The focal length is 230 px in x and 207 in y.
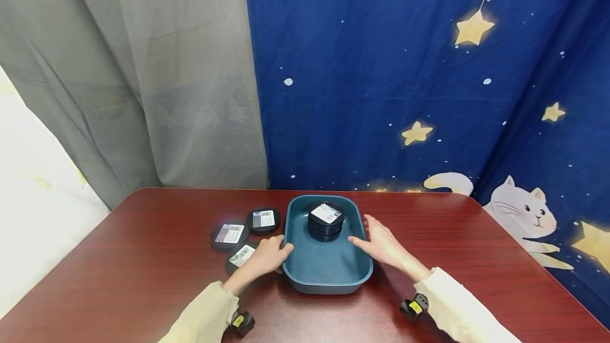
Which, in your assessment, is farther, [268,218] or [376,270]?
[268,218]

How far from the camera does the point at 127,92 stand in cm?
57.1

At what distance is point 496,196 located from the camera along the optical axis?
0.588 metres

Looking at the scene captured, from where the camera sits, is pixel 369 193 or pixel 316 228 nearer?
pixel 316 228

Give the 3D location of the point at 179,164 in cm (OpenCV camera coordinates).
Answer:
(-35.6, -1.9, 61.2)

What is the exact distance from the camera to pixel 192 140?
565 millimetres

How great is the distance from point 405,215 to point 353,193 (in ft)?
0.516

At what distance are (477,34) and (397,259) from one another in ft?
1.626

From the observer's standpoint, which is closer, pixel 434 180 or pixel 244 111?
pixel 244 111

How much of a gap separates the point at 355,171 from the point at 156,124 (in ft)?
1.701

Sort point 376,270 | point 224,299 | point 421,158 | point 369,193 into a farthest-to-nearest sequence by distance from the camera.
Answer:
point 369,193, point 421,158, point 376,270, point 224,299

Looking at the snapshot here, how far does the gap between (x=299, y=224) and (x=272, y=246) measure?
6.19 inches

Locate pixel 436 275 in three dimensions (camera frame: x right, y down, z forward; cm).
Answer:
(18.4, 17.0, 32.9)

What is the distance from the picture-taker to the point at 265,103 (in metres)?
0.490

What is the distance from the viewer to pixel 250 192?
0.646 m

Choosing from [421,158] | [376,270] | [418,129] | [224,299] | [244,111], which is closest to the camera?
[224,299]

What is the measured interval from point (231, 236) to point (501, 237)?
64.0 centimetres

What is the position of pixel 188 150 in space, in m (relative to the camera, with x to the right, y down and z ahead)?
(-0.316, -0.058, 0.582)

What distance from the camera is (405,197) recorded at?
67.6 centimetres

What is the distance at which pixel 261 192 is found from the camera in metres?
0.645

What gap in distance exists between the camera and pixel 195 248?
19.04 inches

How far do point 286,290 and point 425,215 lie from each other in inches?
16.54

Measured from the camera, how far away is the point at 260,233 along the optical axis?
0.504 metres
